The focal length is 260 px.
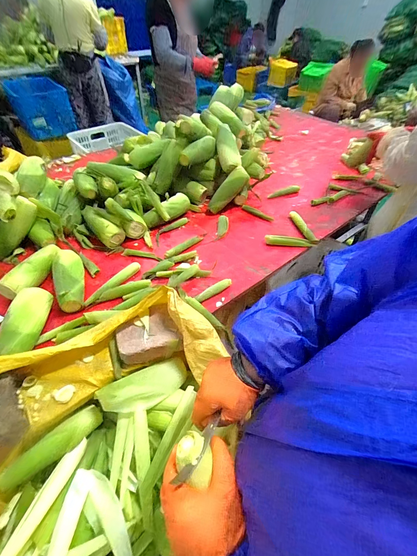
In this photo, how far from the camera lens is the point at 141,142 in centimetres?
103.8

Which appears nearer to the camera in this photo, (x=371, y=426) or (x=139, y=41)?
(x=371, y=426)

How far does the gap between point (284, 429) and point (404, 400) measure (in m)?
0.107

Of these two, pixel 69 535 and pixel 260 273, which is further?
pixel 260 273

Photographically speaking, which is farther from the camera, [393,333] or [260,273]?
[260,273]

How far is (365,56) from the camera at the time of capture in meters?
2.015

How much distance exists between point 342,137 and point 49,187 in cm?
141.8

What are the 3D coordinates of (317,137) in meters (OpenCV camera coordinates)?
(0.575, -0.739, 1.358)

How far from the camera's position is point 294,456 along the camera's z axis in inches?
8.10

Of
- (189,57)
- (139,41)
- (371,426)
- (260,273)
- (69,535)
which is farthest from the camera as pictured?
(139,41)

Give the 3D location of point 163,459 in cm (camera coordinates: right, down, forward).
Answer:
(-8.0, 32.4, 46.1)

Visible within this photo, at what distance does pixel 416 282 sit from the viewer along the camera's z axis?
0.740 feet

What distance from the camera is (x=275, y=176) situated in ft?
3.713

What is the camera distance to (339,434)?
0.593 feet

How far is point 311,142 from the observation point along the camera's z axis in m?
1.326

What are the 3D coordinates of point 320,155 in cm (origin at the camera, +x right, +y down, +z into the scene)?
(54.3, -59.5, 125.6)

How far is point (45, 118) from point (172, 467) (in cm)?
267.3

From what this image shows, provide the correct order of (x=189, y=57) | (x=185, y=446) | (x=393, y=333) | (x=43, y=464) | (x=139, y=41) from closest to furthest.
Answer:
(x=393, y=333) → (x=185, y=446) → (x=43, y=464) → (x=189, y=57) → (x=139, y=41)

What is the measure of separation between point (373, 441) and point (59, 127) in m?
2.781

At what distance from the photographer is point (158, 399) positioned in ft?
1.719

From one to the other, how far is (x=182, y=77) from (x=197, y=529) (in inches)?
72.28

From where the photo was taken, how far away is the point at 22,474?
0.441 m

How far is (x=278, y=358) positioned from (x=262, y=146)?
1249 mm
